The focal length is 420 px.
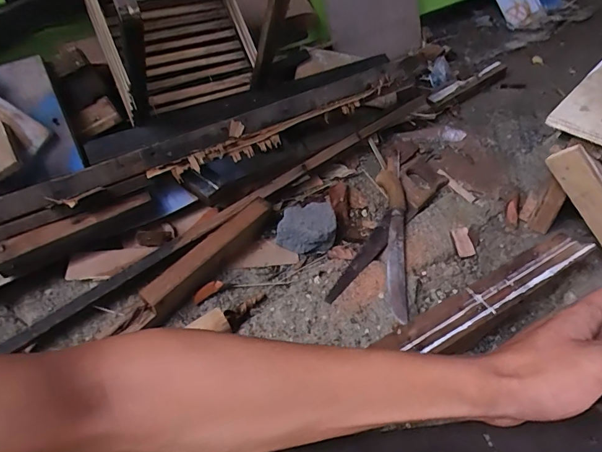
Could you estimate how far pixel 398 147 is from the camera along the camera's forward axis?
1.012 m

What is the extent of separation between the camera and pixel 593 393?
249 mm

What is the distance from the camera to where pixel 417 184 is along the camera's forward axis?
0.923 metres

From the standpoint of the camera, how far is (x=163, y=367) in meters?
0.256

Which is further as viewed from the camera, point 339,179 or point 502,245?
point 339,179

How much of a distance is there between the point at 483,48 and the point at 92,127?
1.194m

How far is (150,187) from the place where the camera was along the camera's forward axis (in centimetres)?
80.0

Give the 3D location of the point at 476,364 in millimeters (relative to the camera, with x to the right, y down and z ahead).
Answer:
(116, 91, 274)

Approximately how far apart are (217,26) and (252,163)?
1.225ft

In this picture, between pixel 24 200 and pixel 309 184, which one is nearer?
pixel 24 200

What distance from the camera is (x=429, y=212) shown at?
86.6 centimetres

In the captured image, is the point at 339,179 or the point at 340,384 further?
the point at 339,179

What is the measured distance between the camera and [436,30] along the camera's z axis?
1399mm

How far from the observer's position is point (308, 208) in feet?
2.659

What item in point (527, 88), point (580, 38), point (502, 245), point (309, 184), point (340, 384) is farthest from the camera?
point (580, 38)

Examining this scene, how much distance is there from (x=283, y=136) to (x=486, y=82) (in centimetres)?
65.3

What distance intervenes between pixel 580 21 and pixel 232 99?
50.18 inches

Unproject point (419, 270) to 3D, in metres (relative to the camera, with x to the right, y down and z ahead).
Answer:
(0.225, 0.085, 0.789)

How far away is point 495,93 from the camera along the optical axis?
1170mm

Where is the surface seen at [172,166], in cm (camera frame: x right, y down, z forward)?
(-23.7, -11.0, 78.2)

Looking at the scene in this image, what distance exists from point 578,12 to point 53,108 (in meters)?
1.697

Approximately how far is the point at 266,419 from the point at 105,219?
0.619 metres

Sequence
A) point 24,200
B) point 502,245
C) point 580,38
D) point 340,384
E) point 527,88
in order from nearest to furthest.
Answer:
point 340,384 → point 24,200 → point 502,245 → point 527,88 → point 580,38
